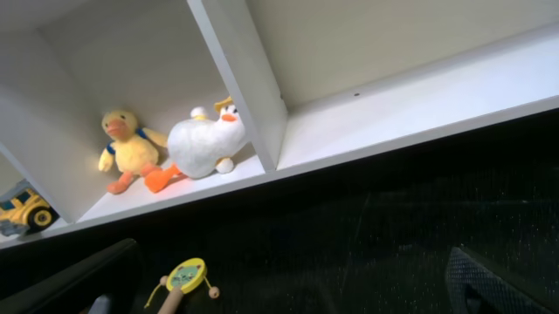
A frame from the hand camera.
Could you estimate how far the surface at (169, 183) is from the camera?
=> 393 millimetres
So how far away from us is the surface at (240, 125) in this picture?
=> 337 millimetres
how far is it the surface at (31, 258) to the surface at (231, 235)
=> 497 millimetres
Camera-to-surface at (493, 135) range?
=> 362 millimetres
